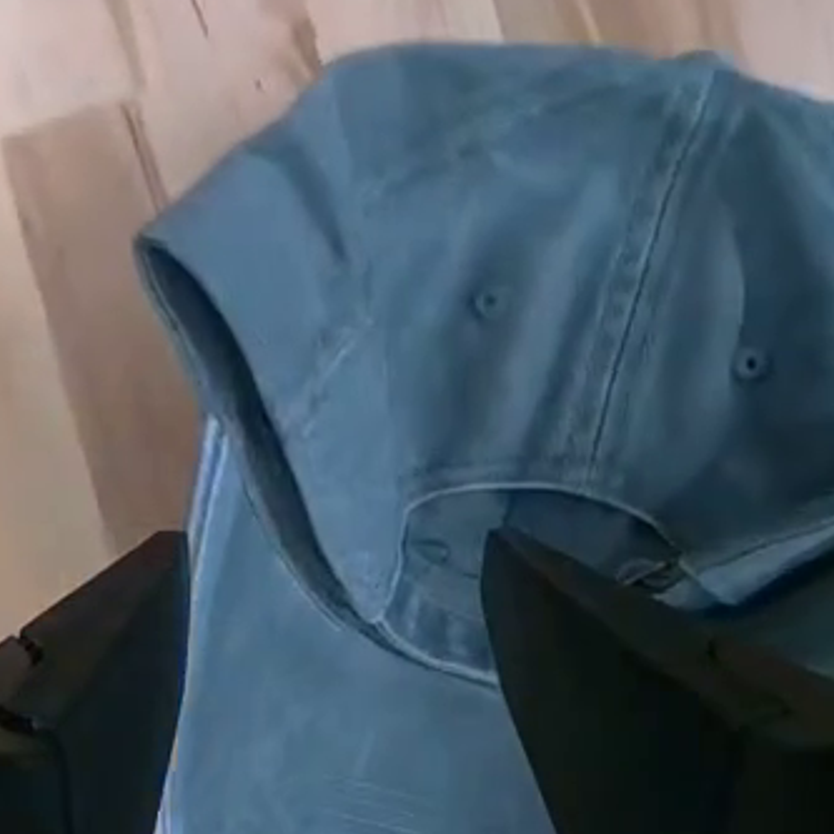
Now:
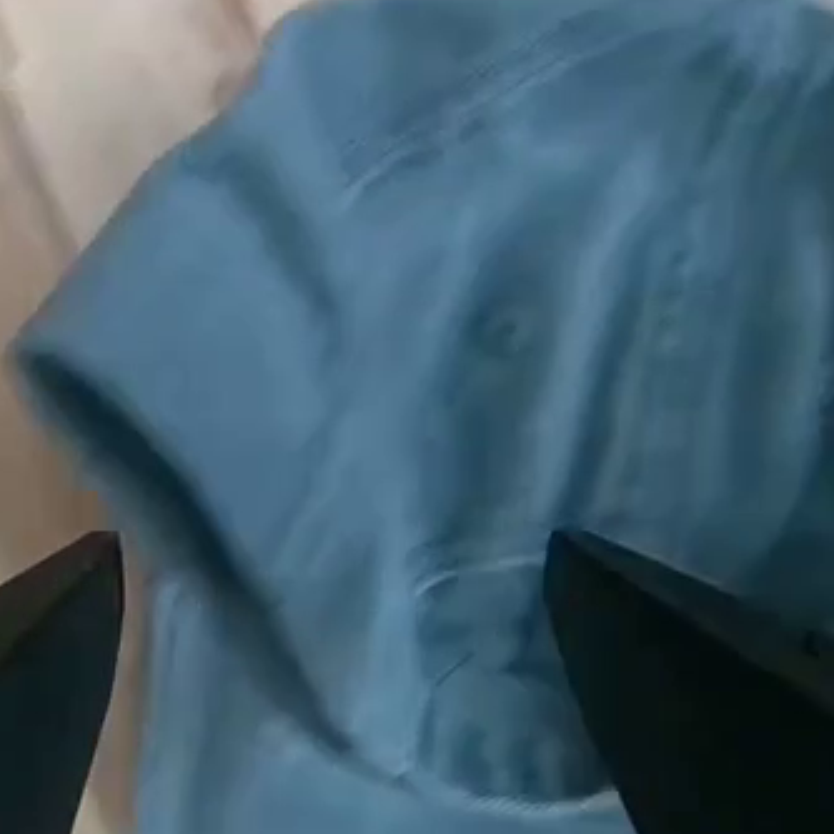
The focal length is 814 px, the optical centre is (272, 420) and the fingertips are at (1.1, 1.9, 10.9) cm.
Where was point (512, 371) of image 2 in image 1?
[491, 334]
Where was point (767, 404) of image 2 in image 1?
[690, 373]
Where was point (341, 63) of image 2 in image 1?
[370, 97]
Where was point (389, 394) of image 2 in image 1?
[394, 341]
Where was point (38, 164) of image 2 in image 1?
[153, 161]
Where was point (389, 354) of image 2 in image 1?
[396, 311]
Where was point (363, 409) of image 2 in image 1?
[372, 347]
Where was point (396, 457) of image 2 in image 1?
[400, 397]
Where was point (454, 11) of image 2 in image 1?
[458, 62]
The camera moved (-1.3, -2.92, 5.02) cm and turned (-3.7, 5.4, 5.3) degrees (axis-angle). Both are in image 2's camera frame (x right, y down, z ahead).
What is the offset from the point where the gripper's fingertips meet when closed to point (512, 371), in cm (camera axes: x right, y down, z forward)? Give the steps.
Match in image 1: (491, 334)
Lens distortion: small
Without the rotation = (491, 334) rotated by (3.7, -5.4, -5.3) degrees = (401, 267)
Disparity in x = 401 - 512 = -111 px
Pixels from centre = 401 - 272 = 129 px
Depth = (focal length · move right - pixels from centre · move ahead) / disparity = (814 · (-1.3) - 129 · 5.02) / (-111) = (-1058.2 - 647.58) / (-111) = -1705.78 / (-111) = 15.4 cm
Right of the camera = (x - centre x) · depth / focal length = (512 - 272) · 15.4 / 814 = 4.5 cm
Down from the camera = (y - centre y) · depth / focal length = (371 - 420) · 15.4 / 814 = -0.9 cm
From the fingertips = (right, down, depth) - fingertips = (4.5, -0.9, 15.4) - (1.1, 1.9, 10.9) = (3.4, -2.8, 4.5) cm
If I closed now, would that point be between the fingertips? no
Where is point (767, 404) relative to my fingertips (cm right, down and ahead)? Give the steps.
Match in image 1: (690, 373)
Lens distortion: small
Without the rotation = (690, 373) rotated by (3.7, -5.4, -5.3) degrees = (592, 289)
Disparity in x = 592 - 767 = -175 px
Pixels from centre = 592 - 272 = 320 px
Depth = (focal length · move right - pixels from centre · move ahead) / disparity = (814 · (-1.3) - 320 · 5.02) / (-175) = (-1058.2 - 1606.4) / (-175) = -2664.6 / (-175) = 15.2 cm
Right of the camera = (x - centre x) · depth / focal length = (767 - 272) · 15.2 / 814 = 9.2 cm
Down from the camera = (y - centre y) · depth / focal length = (404 - 420) · 15.2 / 814 = -0.3 cm
From the fingertips = (right, down, depth) - fingertips = (9.2, -0.3, 15.2) - (1.1, 1.9, 10.9) = (8.1, -2.2, 4.3) cm
If I closed now, would that point be between the fingertips? no
